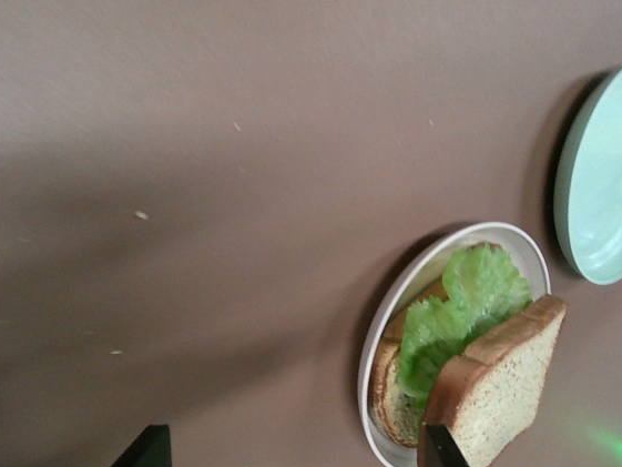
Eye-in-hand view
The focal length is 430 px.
tell me up or down in the wrist image to point at the blue plate at <617, 172> Answer: up
hmm, the sandwich... left of my hand or right? Answer: right
If the end effector travels 560 millimeters straight along where it's pointed, does it stop short of the blue plate at <617, 172>? Answer yes or no. Answer: no
So how far away from us is the sandwich in this picture in millimeters? No need to be exact. Digits only. Answer: 270
